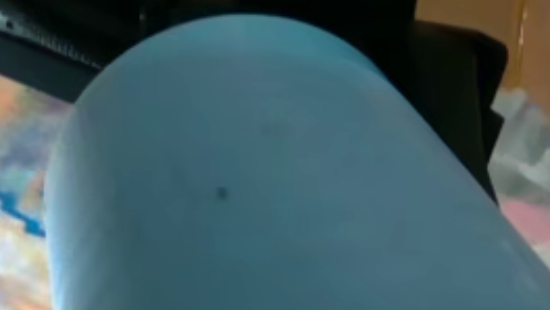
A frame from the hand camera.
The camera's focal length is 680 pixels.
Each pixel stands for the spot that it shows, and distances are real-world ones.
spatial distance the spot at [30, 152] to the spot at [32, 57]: 774 millimetres
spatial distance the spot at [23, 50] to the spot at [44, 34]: 13 millimetres
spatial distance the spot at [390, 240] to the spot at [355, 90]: 38 millimetres
